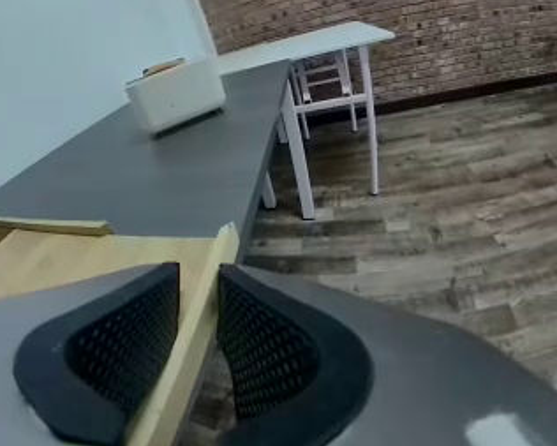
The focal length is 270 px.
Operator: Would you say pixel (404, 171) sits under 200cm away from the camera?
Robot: yes
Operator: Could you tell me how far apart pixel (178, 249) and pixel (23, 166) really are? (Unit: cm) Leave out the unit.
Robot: 83.5
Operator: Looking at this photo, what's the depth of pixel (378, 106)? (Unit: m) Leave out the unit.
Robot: 1.878
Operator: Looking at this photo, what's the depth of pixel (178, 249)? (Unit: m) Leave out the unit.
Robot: 0.143
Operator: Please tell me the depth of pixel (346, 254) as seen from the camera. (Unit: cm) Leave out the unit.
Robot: 112.3
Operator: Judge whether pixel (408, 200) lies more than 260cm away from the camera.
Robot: no
